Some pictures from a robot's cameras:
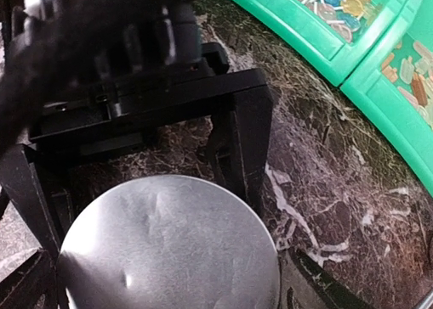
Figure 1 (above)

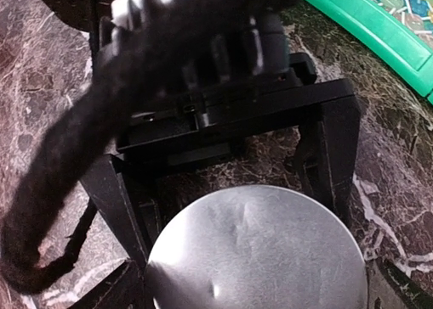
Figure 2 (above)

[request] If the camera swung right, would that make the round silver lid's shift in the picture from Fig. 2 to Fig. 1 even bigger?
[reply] yes
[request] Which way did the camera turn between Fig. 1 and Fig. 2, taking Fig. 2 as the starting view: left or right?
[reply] right
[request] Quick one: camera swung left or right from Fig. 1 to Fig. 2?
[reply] left
